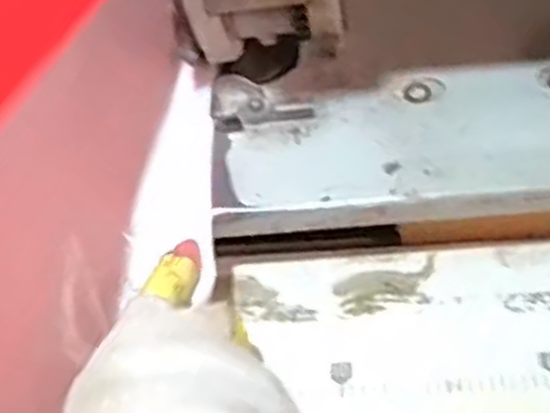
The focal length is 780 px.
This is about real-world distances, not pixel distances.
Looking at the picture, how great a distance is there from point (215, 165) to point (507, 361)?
17.2 cm

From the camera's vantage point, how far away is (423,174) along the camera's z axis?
0.371 meters

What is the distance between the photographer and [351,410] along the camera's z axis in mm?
364

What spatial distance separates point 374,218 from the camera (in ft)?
1.238

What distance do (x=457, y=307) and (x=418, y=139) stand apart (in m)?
0.086

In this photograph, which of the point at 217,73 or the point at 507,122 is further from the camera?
the point at 217,73

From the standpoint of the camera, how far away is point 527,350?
0.367m

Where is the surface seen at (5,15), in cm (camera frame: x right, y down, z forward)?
(-11.5, -8.2, 35.0)

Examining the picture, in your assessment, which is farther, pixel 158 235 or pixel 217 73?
pixel 217 73

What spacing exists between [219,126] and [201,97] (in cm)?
2.3

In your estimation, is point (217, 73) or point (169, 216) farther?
point (217, 73)

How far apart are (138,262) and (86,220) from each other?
32mm

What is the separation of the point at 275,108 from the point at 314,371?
0.443 feet

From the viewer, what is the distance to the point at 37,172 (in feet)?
1.223

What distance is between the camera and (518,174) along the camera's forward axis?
1.192ft

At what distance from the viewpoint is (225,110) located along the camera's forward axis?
0.407 meters

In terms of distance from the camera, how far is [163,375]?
28.9 cm

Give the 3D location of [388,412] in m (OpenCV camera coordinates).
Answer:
(0.052, 0.095, 0.359)

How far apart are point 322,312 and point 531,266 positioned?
110 mm

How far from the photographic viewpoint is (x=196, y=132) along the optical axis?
40.6 cm

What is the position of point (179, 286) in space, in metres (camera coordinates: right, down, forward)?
(-0.042, 0.035, 0.350)
